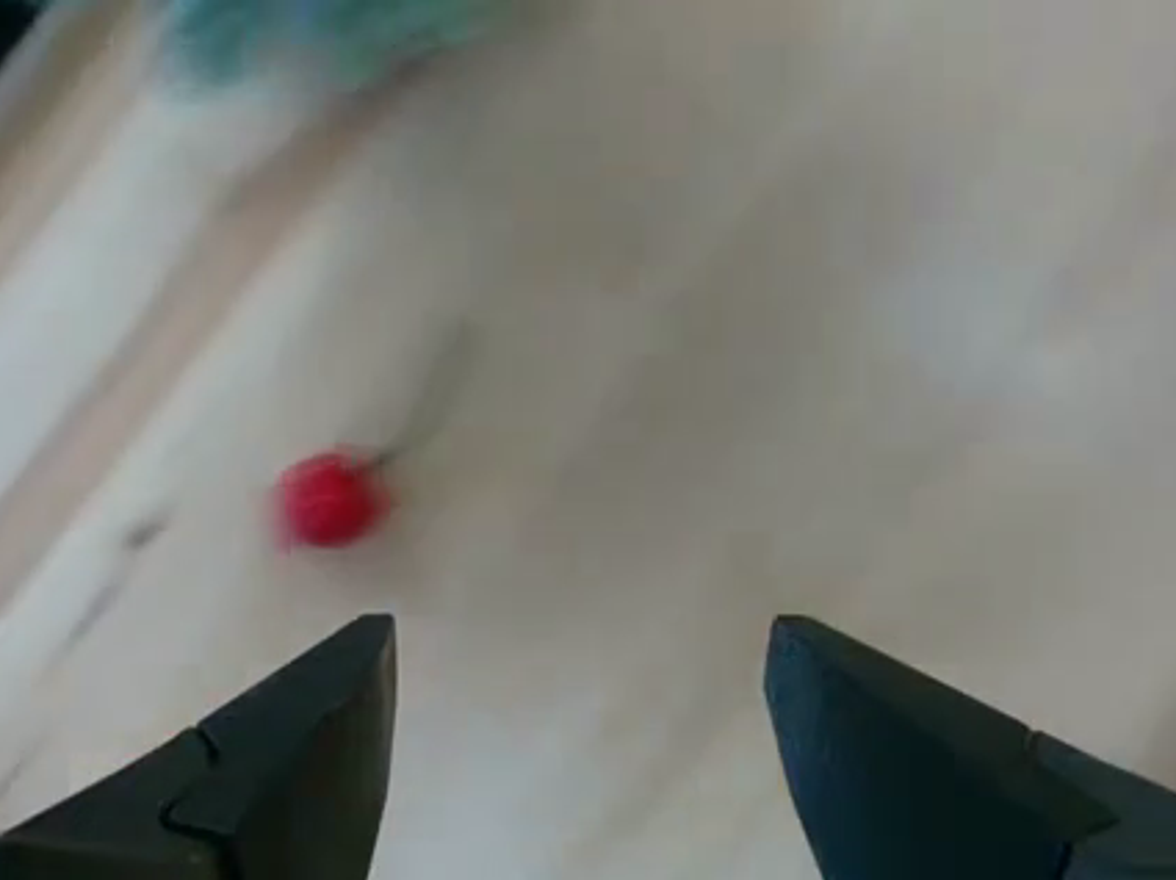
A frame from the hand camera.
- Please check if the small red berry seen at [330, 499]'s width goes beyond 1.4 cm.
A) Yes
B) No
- A
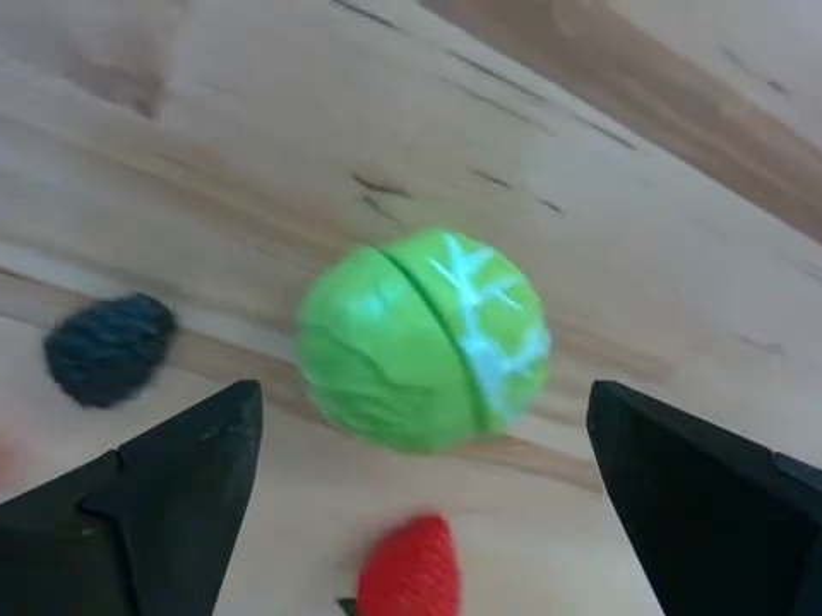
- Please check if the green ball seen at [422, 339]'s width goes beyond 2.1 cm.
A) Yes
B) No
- A
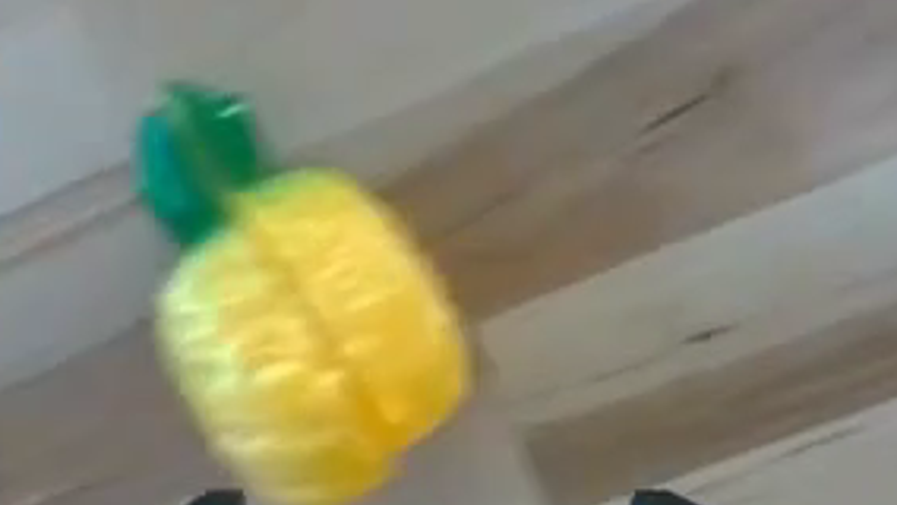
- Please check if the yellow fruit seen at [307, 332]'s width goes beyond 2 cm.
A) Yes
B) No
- A
